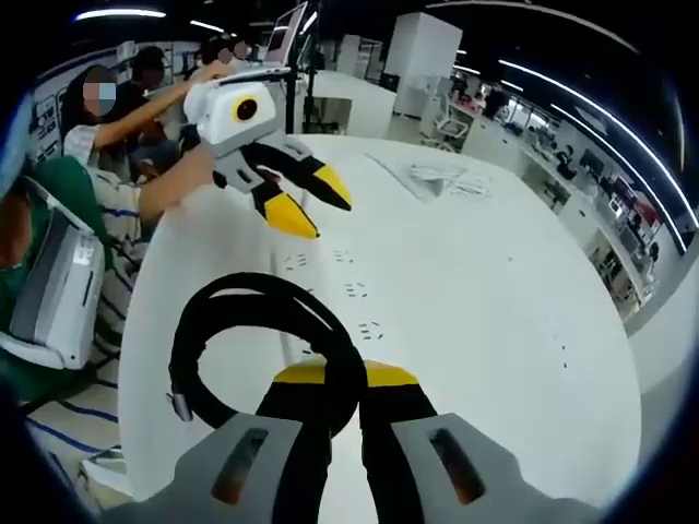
1. When you look at this photo, can you tell me which of the two, the spot at pixel column 335, row 97 or the spot at pixel column 523, row 344, is positioned farther away from the camera that took it?
the spot at pixel column 335, row 97
2. Could you estimate how far the spot at pixel column 536, row 181 is from the camera? I need it in centimetres.
about 185.6 centimetres
3. Between the spot at pixel column 489, row 156 and the spot at pixel column 466, row 238, what's closest to the camera?
the spot at pixel column 466, row 238
4. Give the depth of the spot at pixel column 154, row 205 relative to the camera. I need it in centimetres.
about 26.4 centimetres
5. I need to know: is the spot at pixel column 236, row 214 over 20 centimetres from the camera?
yes
